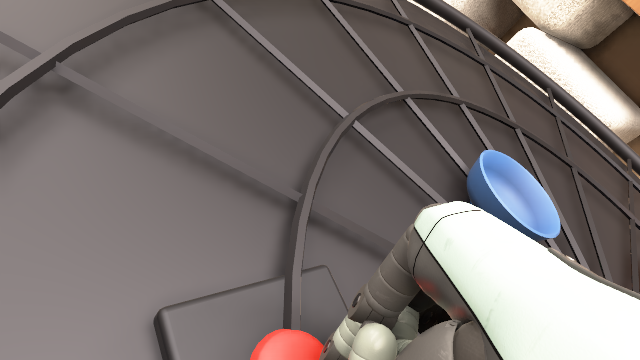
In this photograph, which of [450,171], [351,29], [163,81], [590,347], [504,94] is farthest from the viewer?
[504,94]

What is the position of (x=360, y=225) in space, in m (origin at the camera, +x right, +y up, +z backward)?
(0.030, -0.033, -0.289)

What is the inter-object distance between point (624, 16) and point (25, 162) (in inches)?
67.74

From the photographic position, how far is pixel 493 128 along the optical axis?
0.548 m

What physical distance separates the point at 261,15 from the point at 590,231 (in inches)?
18.06

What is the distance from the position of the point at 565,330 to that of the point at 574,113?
907mm

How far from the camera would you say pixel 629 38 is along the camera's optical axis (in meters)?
1.376

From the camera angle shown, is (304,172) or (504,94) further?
(504,94)

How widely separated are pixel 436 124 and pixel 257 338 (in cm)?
35.0

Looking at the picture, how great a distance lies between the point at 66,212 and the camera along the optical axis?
0.618 feet

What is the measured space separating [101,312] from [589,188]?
67.3cm

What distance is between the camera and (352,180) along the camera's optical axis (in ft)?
1.038

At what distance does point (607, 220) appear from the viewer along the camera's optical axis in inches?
22.18

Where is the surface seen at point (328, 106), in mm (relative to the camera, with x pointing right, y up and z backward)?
(8, 68, -364)

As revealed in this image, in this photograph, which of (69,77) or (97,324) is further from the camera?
(69,77)

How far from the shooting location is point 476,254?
10.1 centimetres

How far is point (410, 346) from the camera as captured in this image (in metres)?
0.099

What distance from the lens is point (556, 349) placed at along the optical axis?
7.0 cm

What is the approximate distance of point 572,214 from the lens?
0.510m

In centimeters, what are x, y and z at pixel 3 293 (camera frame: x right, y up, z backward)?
(-12.6, -4.5, -15.7)

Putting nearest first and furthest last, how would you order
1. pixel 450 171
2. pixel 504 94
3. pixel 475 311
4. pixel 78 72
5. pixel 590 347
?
pixel 590 347 → pixel 475 311 → pixel 78 72 → pixel 450 171 → pixel 504 94

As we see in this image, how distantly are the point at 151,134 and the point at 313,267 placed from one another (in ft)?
0.418

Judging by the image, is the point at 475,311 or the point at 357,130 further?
the point at 357,130
